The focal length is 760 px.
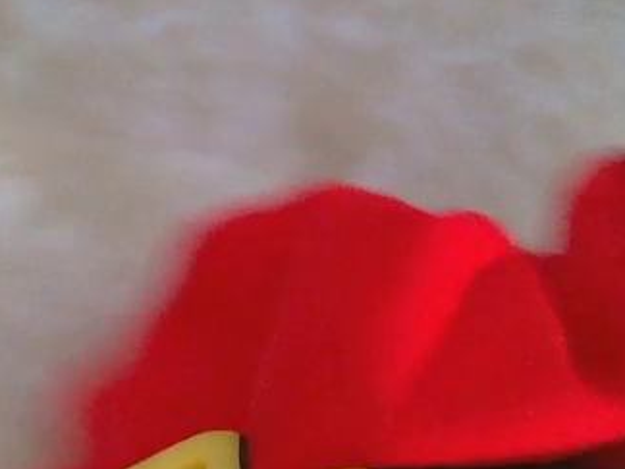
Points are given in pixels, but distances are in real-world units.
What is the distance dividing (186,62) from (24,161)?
0.210ft

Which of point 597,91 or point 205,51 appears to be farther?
point 597,91

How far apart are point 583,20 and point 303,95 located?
15.8cm

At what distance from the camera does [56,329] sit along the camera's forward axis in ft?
0.71

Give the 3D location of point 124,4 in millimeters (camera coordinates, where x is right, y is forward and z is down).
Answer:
(-61, 240, -75)

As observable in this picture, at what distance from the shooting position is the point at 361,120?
0.927ft

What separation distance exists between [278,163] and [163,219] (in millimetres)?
47

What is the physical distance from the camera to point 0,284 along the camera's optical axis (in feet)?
0.69

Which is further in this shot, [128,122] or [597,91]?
[597,91]

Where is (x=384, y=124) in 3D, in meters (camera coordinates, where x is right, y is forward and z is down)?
(0.027, 0.288, -0.042)

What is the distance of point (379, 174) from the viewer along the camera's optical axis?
0.930ft

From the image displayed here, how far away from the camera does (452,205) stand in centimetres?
30.0

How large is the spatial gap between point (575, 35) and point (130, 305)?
0.24 m

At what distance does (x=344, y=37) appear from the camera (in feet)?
0.93

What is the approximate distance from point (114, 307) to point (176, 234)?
0.03 metres

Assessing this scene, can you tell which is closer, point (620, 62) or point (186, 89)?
point (186, 89)

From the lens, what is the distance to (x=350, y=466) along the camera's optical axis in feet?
0.28

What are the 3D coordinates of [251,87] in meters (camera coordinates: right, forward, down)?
(-0.021, 0.260, -0.051)

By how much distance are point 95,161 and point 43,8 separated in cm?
5.0

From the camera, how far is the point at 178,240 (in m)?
0.24

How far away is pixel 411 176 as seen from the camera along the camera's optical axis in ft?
0.95

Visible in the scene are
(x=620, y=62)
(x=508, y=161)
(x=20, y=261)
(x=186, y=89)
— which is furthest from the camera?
(x=620, y=62)

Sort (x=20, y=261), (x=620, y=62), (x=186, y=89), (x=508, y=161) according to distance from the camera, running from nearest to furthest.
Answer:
1. (x=20, y=261)
2. (x=186, y=89)
3. (x=508, y=161)
4. (x=620, y=62)
